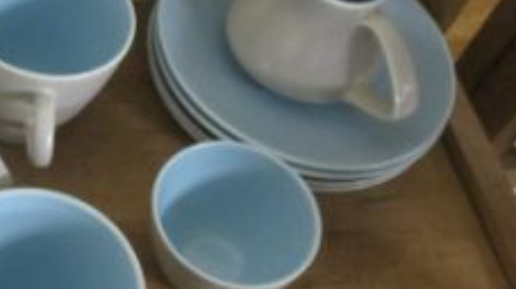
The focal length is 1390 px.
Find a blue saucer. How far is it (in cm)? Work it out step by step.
Pixel: (276, 112)
Edges: (157, 5), (435, 142)
Size in the image = sqrt((435 - 157)^2 + (142 - 5)^2) = 310 px
Real size: about 15.1 cm
Depth = focal length * real size / size in the image = 1390 * 15.1 / 310 = 67.7 cm
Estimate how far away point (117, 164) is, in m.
0.678
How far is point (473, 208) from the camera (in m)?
0.694
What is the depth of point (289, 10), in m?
0.649
